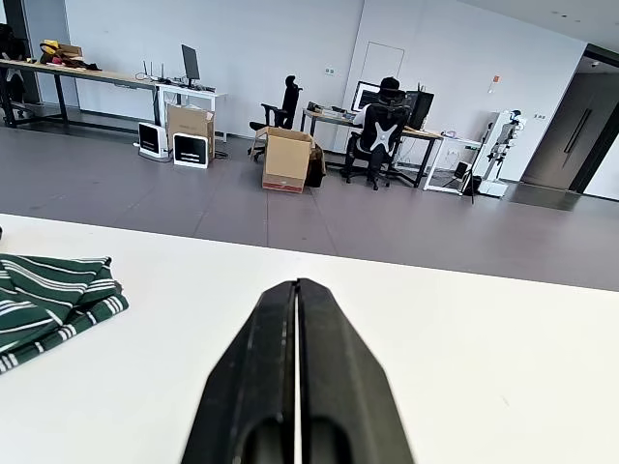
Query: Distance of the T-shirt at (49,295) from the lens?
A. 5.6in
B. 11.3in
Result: B.
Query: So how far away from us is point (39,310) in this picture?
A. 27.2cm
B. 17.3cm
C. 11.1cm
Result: A.
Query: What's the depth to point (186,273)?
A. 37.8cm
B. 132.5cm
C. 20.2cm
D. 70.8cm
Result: A.
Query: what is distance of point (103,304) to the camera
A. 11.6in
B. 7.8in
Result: A.
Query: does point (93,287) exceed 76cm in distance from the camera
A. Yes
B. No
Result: B.
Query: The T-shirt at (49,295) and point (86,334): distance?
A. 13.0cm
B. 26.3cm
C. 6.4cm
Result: C.
